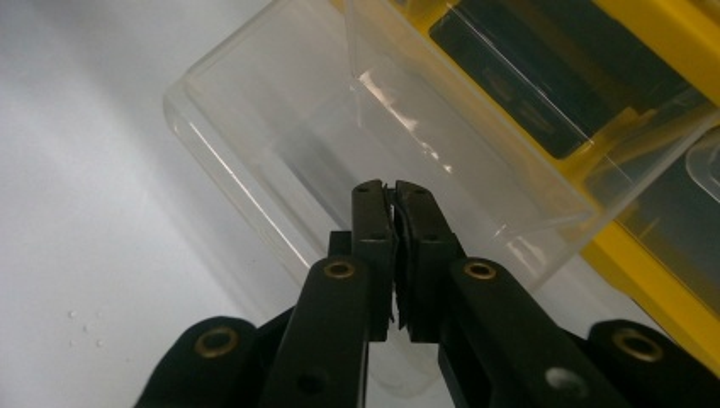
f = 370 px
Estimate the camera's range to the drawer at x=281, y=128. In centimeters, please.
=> Roughly 21.8 cm from the viewpoint.
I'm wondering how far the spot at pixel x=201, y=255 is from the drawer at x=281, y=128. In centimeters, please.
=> Estimated: 8.5 cm.
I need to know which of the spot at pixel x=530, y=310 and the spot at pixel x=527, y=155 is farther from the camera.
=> I'd go with the spot at pixel x=527, y=155.
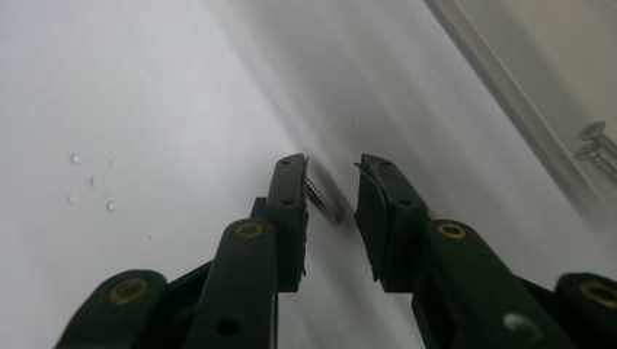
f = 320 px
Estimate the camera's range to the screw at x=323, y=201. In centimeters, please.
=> Roughly 11.0 cm from the viewpoint.
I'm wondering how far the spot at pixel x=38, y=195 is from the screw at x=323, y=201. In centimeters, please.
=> Estimated: 10.2 cm.
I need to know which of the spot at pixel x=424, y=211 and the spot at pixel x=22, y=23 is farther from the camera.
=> I'd go with the spot at pixel x=22, y=23.
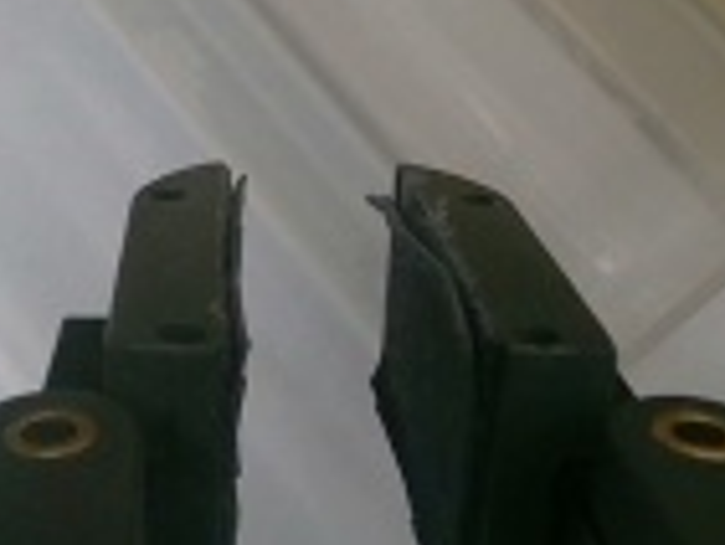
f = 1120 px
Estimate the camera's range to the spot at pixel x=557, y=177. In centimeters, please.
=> Roughly 23.5 cm from the viewpoint.
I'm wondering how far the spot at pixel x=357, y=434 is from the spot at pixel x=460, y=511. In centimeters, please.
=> Estimated: 13.4 cm.
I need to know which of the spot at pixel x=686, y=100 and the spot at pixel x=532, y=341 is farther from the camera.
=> I'd go with the spot at pixel x=686, y=100.
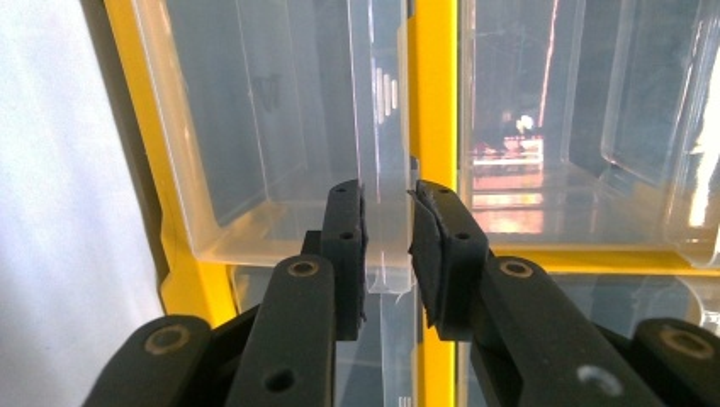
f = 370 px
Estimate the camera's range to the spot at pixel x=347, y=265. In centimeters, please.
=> Roughly 7.7 cm from the viewpoint.
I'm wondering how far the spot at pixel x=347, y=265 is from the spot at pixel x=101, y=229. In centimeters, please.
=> Estimated: 10.1 cm.
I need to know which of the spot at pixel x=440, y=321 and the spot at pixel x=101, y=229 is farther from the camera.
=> I'd go with the spot at pixel x=101, y=229.
